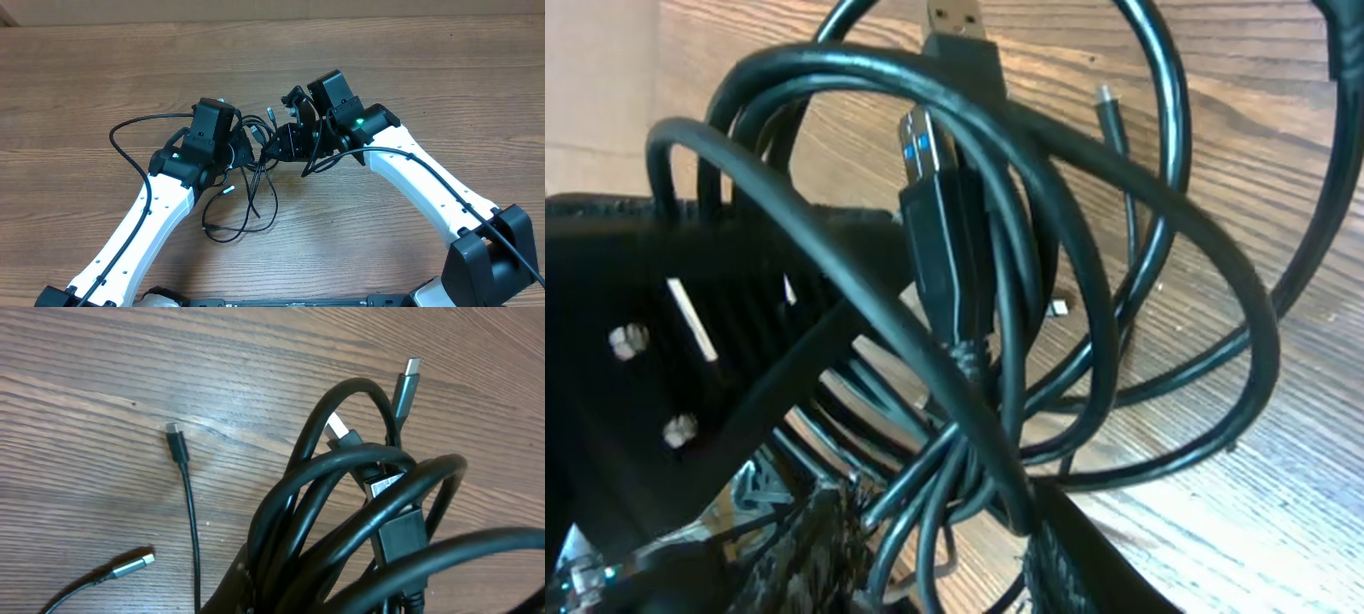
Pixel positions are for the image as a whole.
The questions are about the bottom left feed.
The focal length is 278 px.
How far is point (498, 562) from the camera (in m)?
0.376
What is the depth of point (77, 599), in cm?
19.6
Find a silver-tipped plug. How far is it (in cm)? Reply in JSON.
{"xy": [132, 564], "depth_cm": 20.4}
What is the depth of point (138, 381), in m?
0.209
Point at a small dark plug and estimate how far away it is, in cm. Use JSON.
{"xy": [174, 435], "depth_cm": 21.3}
